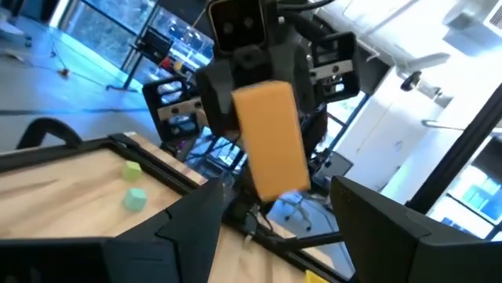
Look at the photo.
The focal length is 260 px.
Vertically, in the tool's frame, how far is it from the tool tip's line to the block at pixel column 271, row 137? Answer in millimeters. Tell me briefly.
Should be 13 millimetres up.
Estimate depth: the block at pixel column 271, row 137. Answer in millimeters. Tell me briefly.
Somewhere near 134 millimetres.
